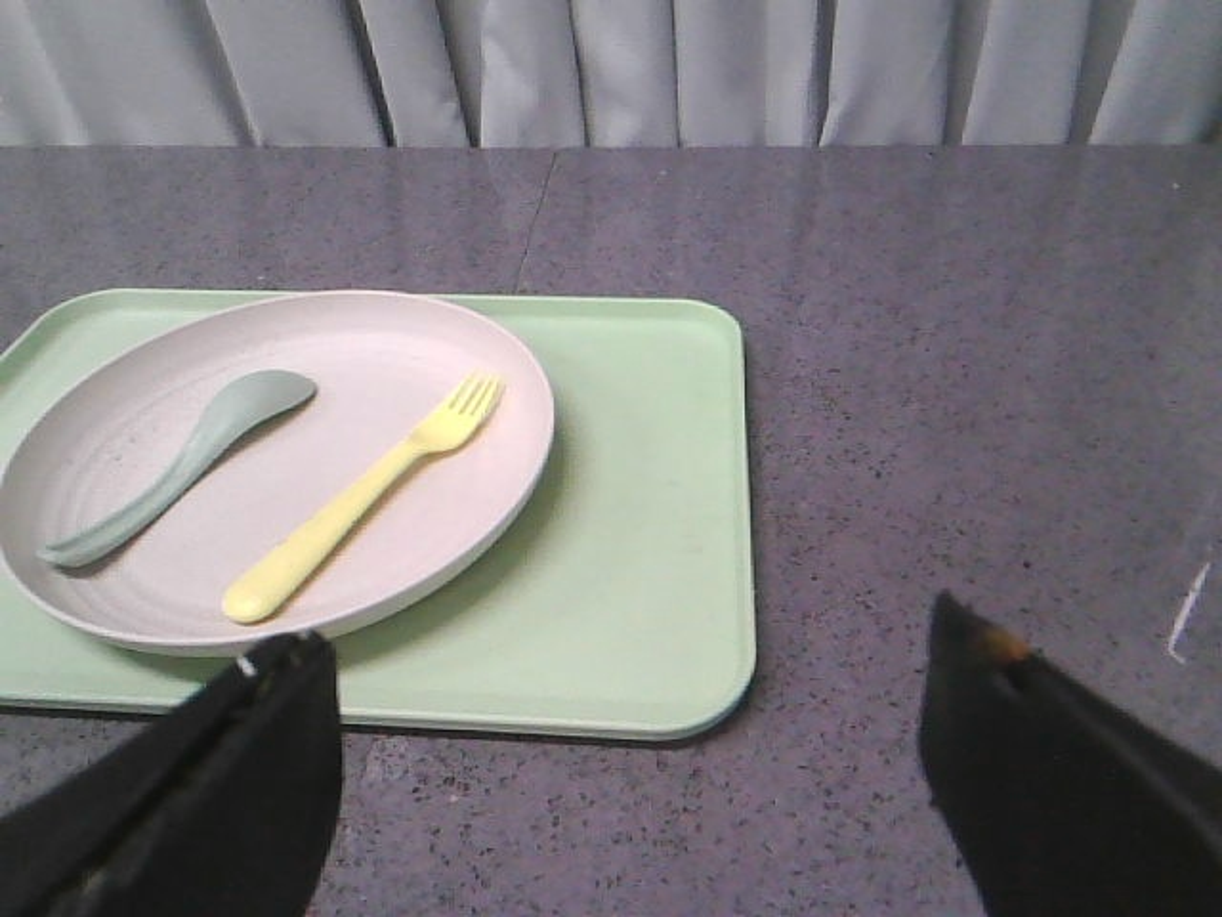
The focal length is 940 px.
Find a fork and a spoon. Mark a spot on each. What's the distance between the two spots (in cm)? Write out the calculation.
Fork: pixel (264, 587), depth ≈ 35.9 cm
Spoon: pixel (252, 400), depth ≈ 43.9 cm
Difference across the image ≈ 8.2 cm
Depth difference = 43.9 − 35.9 = 8.0 cm
Total distance = √(difference across the image² + depth difference²) = √(8.2² + 8.0²) = 11.5 cm
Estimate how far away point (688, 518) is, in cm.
39.1
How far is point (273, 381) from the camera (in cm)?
45.2
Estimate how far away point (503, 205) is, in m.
0.636
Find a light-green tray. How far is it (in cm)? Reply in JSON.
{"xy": [604, 621], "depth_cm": 35.0}
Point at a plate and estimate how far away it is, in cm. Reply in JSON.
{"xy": [384, 354], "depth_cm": 47.8}
